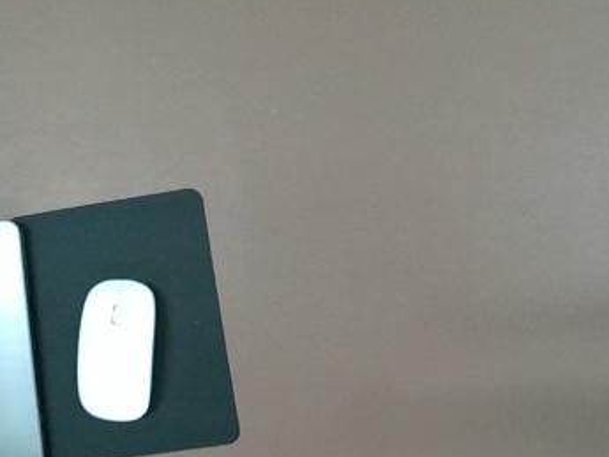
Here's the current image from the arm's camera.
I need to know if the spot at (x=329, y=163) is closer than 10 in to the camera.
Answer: no
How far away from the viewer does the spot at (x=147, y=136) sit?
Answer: About 557 mm.
